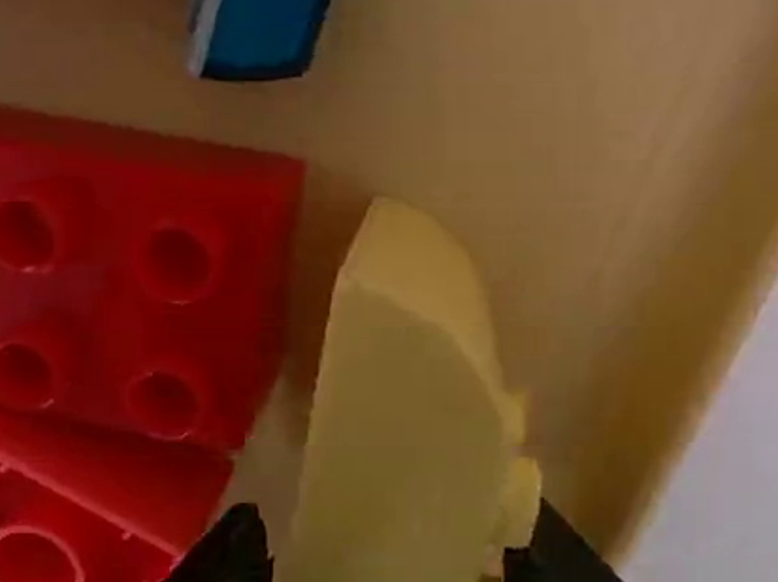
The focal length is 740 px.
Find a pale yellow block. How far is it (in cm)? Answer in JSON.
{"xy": [404, 451], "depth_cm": 7.3}
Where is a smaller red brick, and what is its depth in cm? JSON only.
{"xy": [48, 552], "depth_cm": 9.2}
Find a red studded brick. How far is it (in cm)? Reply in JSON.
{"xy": [29, 262], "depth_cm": 7.8}
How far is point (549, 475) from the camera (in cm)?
10.4
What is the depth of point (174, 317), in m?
0.081
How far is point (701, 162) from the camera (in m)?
0.089
